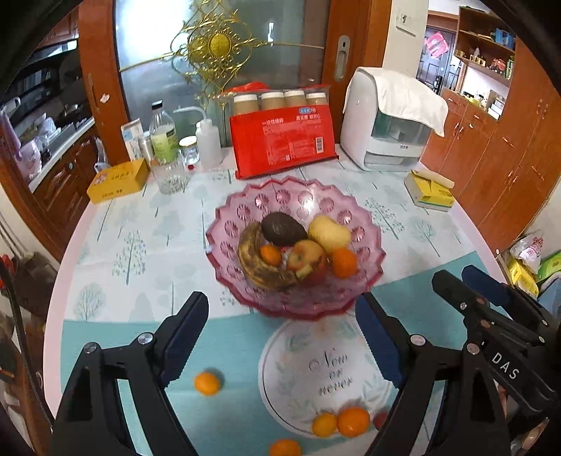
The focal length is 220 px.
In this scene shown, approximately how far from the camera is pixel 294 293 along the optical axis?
0.297m

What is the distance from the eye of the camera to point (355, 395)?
0.758 feet

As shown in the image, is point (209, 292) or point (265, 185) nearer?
point (209, 292)

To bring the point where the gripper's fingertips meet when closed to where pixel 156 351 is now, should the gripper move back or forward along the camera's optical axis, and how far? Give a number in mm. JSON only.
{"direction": "back", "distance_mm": 66}

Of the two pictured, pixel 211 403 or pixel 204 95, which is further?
pixel 204 95

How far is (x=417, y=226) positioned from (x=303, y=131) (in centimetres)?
36.2

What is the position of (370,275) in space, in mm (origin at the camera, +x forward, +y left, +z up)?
(287, -131, -53)

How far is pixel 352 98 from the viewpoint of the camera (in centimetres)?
47.5

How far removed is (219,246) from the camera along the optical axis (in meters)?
0.316

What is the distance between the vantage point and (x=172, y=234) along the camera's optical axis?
39.5 cm

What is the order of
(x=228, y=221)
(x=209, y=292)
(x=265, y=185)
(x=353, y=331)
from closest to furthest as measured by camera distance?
(x=353, y=331), (x=209, y=292), (x=228, y=221), (x=265, y=185)

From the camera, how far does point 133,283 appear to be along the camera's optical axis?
0.320m

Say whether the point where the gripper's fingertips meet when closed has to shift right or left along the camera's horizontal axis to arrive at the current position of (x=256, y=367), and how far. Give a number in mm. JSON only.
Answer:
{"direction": "left", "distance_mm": 30}

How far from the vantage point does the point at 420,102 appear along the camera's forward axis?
0.387m

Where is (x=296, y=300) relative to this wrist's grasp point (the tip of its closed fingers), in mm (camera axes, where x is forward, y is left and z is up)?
(150, -24, -49)

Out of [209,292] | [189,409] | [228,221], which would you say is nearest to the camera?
[189,409]

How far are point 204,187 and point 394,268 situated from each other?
0.455 metres

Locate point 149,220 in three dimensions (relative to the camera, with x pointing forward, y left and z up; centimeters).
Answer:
(41.5, 28.7, 3.8)

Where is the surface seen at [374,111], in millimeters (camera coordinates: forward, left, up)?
(413, -227, 300)

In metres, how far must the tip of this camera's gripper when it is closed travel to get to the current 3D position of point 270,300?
0.149

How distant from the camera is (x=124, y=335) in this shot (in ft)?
0.849

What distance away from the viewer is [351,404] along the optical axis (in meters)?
0.223

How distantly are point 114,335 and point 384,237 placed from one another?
548 mm

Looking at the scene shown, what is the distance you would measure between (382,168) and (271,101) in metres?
0.373

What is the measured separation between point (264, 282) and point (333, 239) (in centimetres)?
12.2

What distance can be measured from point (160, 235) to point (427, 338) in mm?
541

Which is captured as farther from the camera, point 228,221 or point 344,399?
point 228,221
